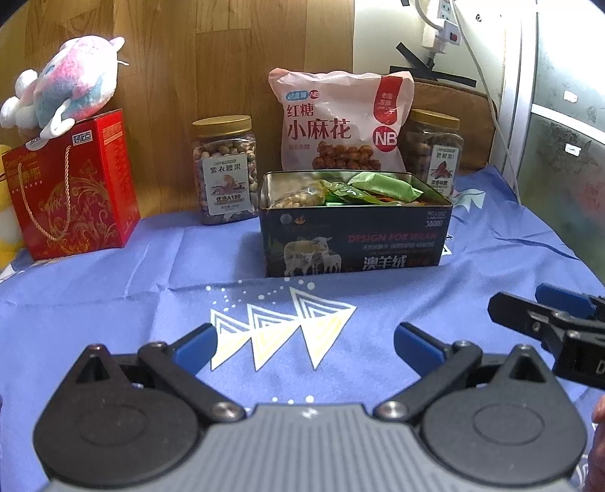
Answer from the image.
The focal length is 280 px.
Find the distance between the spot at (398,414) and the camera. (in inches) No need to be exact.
2 in
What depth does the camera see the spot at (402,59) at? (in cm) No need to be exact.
41 cm
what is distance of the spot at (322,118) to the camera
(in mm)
386 mm
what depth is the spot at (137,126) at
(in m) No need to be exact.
0.37 m
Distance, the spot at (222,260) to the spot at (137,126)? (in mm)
298 mm
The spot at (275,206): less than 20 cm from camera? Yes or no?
no
